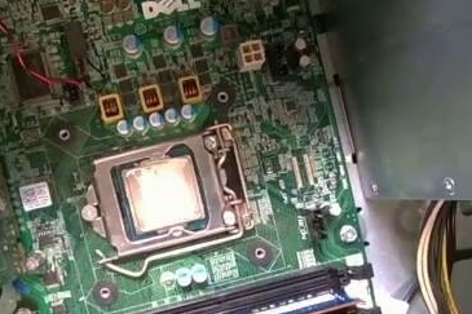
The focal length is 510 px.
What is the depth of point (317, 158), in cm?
24.2
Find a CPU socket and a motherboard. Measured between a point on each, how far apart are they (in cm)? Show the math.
CPU socket: pixel (167, 195), depth ≈ 23.4 cm
Motherboard: pixel (107, 111), depth ≈ 23.0 cm
Difference across the image ≈ 4.6 cm
Depth difference = 23.4 - 23.0 = 0.4 cm
Straight-line distance = √(difference across the image² + depth difference²) = √(4.6² + 0.4²) = 4.6 cm
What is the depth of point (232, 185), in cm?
23.8
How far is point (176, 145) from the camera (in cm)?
23.3
